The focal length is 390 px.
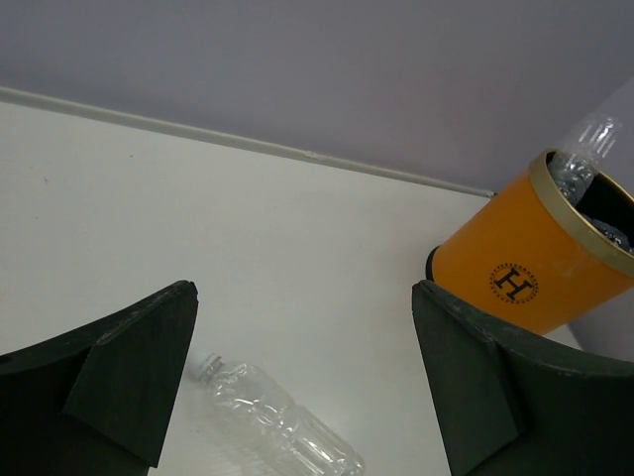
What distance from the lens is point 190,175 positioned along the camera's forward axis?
591 mm

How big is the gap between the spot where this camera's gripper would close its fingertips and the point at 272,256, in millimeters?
420

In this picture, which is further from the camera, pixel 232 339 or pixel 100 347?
pixel 232 339

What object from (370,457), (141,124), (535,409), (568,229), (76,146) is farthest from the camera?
(141,124)

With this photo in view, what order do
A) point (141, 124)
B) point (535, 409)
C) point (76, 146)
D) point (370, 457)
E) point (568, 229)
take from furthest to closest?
1. point (141, 124)
2. point (76, 146)
3. point (568, 229)
4. point (370, 457)
5. point (535, 409)

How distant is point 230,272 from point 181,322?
1.284ft

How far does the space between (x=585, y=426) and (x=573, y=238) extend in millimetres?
511

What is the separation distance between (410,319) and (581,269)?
0.241m

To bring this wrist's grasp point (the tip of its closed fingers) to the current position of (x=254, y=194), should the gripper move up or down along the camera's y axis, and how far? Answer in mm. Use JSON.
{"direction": "up", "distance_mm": 95}

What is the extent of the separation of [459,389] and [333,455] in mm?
385

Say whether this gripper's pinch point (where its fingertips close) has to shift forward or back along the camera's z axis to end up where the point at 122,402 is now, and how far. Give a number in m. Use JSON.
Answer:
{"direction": "back", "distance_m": 0.055}

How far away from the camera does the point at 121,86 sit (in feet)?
1.951

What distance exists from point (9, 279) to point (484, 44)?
76.5 cm

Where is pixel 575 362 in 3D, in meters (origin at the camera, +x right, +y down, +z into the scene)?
(0.046, 0.021, 0.068)

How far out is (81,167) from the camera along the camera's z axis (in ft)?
1.702

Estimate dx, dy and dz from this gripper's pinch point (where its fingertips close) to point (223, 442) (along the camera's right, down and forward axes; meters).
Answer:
(-0.093, 0.187, 0.244)

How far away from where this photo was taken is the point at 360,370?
51.2cm

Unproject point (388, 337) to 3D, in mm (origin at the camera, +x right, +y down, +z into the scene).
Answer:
(101, 137, 565)

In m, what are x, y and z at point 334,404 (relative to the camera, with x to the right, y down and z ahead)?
(0.018, 0.194, 0.468)

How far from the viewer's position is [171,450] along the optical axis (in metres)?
0.371

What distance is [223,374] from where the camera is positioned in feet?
1.407

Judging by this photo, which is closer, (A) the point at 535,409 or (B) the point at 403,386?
(A) the point at 535,409

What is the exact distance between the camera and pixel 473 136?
0.835 meters

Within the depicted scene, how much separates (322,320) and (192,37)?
44.8 cm

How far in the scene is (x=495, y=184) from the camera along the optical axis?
3.245 ft

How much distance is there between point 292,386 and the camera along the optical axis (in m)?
0.460

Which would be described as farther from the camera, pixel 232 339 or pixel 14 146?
pixel 14 146
